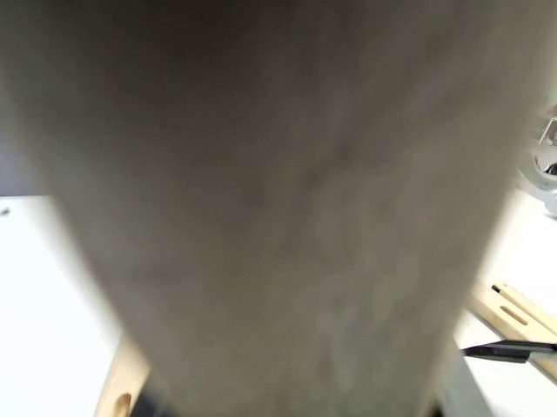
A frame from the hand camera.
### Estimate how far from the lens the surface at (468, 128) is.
About 0.045 meters.

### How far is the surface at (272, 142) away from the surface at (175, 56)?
About 0.019 meters.

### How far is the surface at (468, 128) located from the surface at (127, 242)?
About 0.064 meters.

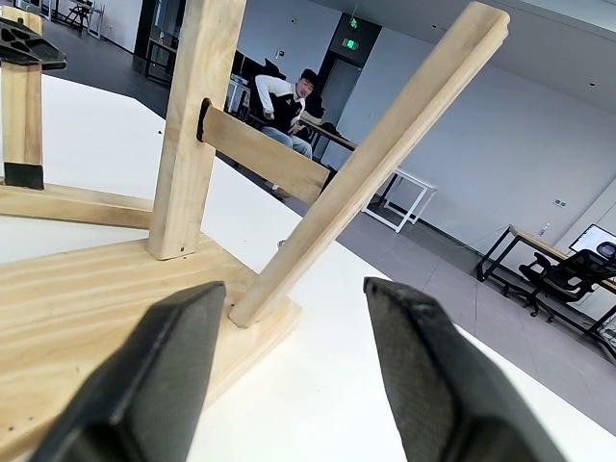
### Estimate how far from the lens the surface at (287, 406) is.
About 0.205 meters.

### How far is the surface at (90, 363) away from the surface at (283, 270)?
About 0.116 meters.

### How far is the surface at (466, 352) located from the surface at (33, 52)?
About 0.311 meters.

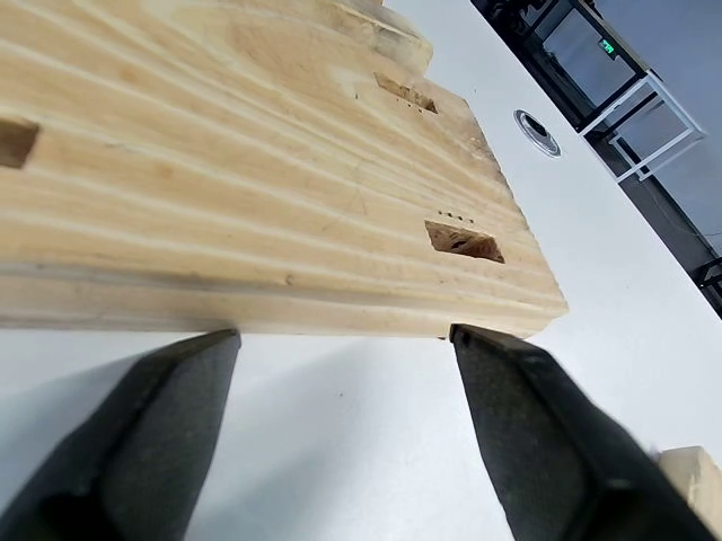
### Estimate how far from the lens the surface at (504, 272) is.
About 0.141 meters.

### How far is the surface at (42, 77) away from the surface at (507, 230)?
About 0.167 meters.

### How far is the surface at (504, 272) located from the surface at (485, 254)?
About 0.015 meters.

